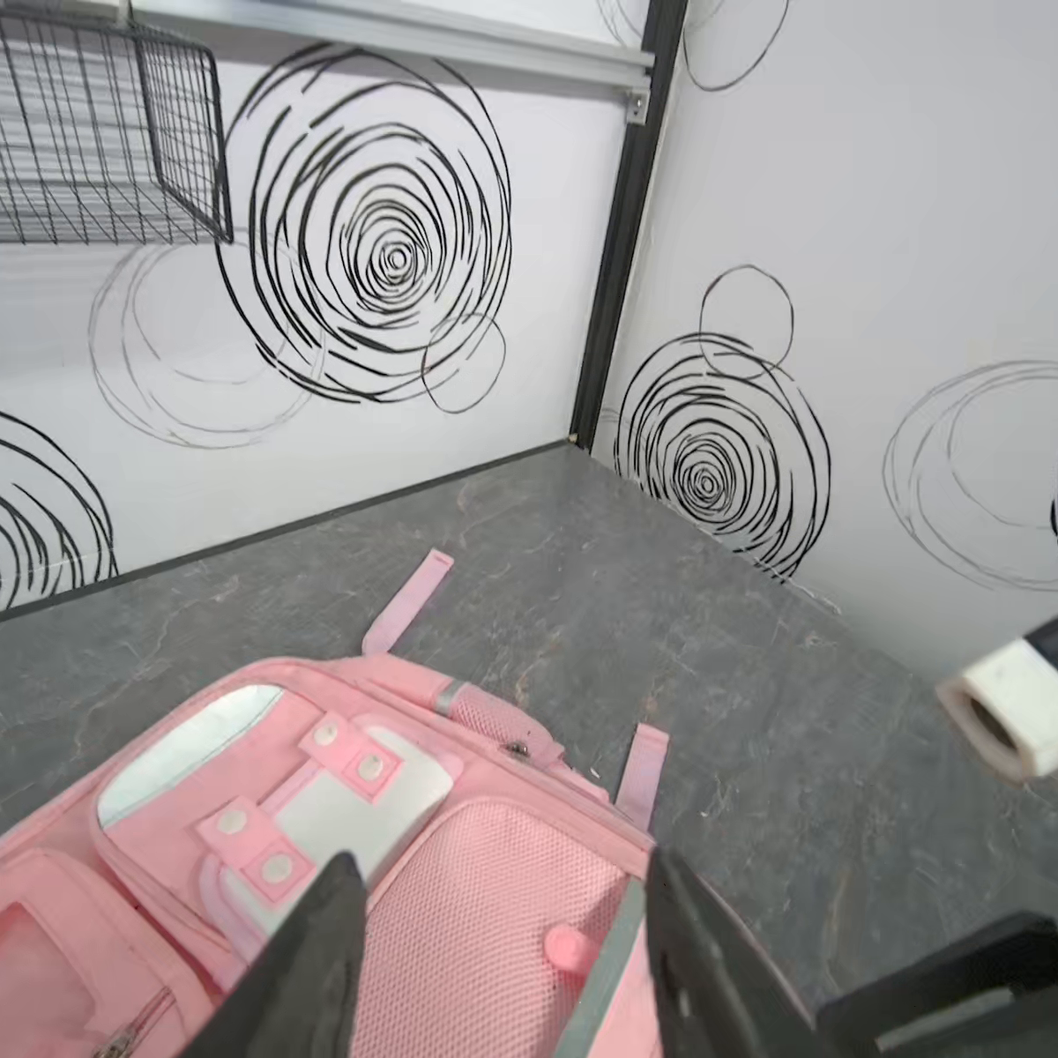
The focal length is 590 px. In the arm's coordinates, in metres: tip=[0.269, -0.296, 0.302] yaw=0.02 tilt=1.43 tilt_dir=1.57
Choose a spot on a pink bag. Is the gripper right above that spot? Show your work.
Pink bag: pixel (82, 942)
Where the gripper would land: below the picture
Error right in the picture ~ -0.154 m
Error up in the picture ~ 0.070 m
Picture right, in the arm's axes = (cos(yaw), sin(yaw)) = (cos(0.02), sin(0.02)) = (1.000, 0.020)
Picture up, in the arm's axes = (-sin(yaw), cos(yaw)) = (-0.020, 1.000)
Move = error right * picture right + error up * picture up = -0.154 * (1.000, 0.020) + 0.070 * (-0.020, 1.000) = (-0.155, 0.067) m
Target = tip + move = (0.269, -0.296) + (-0.155, 0.067) = (0.114, -0.229) m
Distance to move = sqrt((-0.155)**2 + 0.067**2) = 0.169 m
Lined up (within 0.02 m)? 0.169 >= 0.02, so no
